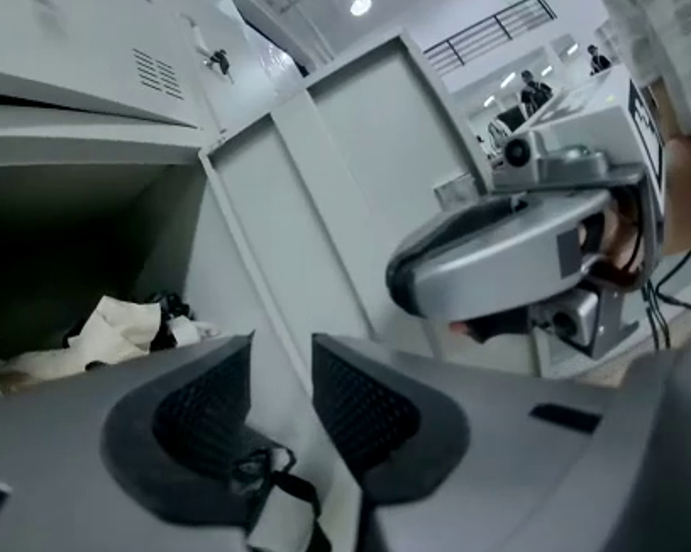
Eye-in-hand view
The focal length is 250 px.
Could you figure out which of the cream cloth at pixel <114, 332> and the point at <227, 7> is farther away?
the point at <227, 7>

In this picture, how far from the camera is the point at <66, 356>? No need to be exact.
0.13 meters

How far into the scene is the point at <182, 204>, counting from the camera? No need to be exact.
0.29 meters

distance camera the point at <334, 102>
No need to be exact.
0.22 meters

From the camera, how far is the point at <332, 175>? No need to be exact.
0.23 meters

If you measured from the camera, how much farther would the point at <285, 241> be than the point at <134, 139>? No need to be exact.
0.11 meters

